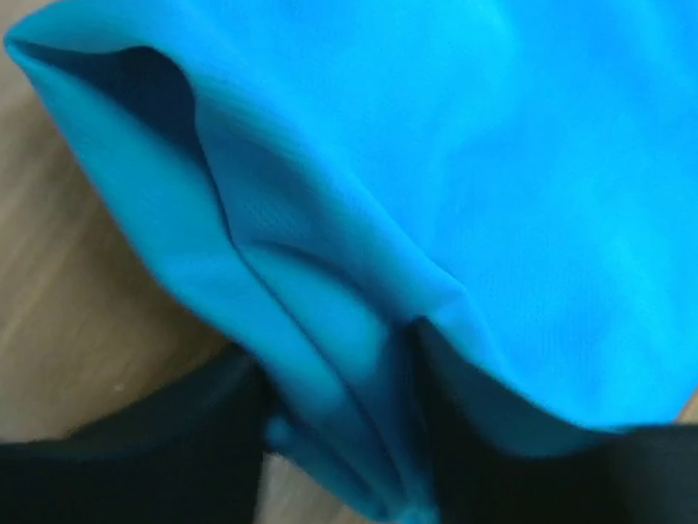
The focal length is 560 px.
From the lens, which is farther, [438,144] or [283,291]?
[438,144]

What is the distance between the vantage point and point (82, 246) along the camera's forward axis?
0.430ft

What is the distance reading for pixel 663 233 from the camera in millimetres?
188

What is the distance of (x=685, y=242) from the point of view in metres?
0.19

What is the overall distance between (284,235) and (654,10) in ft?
0.53

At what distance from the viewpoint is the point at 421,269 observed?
12.1 cm

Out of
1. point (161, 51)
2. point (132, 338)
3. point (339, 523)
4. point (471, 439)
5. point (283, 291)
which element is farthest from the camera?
point (339, 523)

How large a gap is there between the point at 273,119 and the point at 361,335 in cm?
5.0

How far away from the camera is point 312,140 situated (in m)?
0.11

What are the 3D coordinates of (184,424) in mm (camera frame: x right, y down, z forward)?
(-23, 23, 78)

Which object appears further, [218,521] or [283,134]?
[283,134]

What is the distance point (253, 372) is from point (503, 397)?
0.158 ft

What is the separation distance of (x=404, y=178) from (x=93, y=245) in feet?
0.26

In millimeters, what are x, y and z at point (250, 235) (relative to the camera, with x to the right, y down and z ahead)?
(-20, -6, 115)

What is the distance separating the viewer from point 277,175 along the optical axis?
0.11 meters

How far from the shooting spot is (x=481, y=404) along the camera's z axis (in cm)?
8.5

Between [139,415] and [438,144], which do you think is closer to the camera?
[139,415]

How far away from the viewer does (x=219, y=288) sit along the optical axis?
0.375 feet

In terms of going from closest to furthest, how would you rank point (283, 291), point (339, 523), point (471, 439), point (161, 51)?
1. point (471, 439)
2. point (161, 51)
3. point (283, 291)
4. point (339, 523)

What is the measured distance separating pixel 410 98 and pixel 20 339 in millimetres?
111

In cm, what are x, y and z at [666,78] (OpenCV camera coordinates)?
(11.2, -6.5, 18.9)

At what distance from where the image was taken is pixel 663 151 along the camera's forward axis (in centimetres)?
19.0

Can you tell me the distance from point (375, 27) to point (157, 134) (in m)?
0.06
